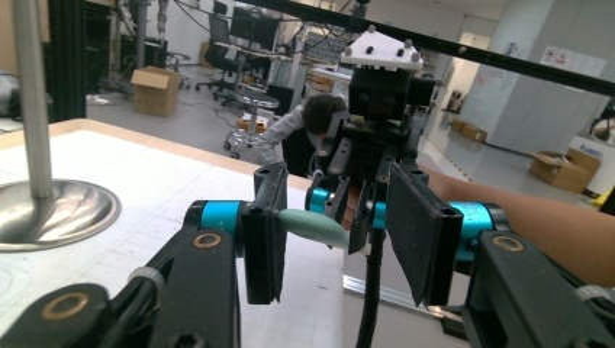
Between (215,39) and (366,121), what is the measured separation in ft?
12.752

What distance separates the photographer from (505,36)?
4.273m

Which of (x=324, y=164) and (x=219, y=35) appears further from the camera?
(x=219, y=35)

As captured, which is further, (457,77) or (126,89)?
(457,77)

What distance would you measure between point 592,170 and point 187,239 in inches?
183.40

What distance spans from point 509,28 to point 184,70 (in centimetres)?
437.2

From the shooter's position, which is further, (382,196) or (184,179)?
(184,179)

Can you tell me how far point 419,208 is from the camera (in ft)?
0.262

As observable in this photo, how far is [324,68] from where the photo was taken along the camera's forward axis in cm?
366.9

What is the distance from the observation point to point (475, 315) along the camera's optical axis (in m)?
0.072

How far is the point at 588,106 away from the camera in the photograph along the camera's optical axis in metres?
3.880

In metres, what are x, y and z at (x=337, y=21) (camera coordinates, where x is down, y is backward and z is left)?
(-0.486, -0.997, -0.094)

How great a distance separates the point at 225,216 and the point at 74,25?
146.5 cm

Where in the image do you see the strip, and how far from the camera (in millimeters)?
[312,225], 97 millimeters

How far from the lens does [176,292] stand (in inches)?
2.14

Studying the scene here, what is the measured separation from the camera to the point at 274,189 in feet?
0.305

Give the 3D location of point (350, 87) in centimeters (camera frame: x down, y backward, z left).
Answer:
(-6.0, -22.0, -3.0)

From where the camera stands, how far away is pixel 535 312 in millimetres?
51
